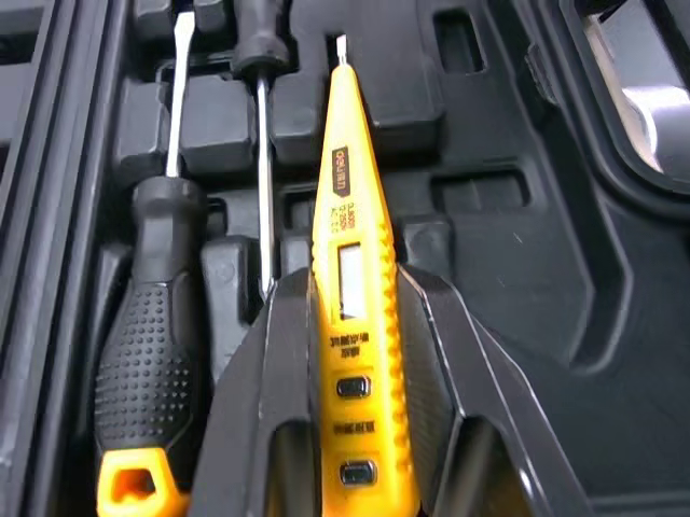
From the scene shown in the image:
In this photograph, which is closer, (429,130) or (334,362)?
(334,362)

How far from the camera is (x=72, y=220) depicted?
113 millimetres

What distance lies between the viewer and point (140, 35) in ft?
0.473

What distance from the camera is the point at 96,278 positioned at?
4.36 inches

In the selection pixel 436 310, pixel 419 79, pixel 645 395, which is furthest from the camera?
pixel 419 79

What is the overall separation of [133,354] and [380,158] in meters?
0.084

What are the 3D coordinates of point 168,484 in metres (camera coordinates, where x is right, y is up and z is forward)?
(-0.036, -0.047, 0.086)

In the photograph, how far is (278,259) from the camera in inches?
4.73

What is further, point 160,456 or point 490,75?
point 490,75

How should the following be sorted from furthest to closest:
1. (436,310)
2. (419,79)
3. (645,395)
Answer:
(419,79) > (645,395) > (436,310)

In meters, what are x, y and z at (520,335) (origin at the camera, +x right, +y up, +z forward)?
(0.046, -0.021, 0.110)

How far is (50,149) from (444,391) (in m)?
0.125

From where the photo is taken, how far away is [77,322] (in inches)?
4.03

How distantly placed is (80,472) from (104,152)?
0.274 feet

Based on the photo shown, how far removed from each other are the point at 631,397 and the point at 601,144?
64mm

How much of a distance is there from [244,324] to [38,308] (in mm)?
50

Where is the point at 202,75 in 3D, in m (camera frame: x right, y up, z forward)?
(-0.049, 0.062, 0.146)

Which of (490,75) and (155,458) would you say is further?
(490,75)

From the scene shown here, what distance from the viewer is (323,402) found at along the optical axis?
82mm

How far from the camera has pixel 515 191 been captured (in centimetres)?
12.8

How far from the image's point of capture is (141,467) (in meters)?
0.087

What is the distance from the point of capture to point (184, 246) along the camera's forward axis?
11.5cm

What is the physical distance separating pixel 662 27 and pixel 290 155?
124 millimetres
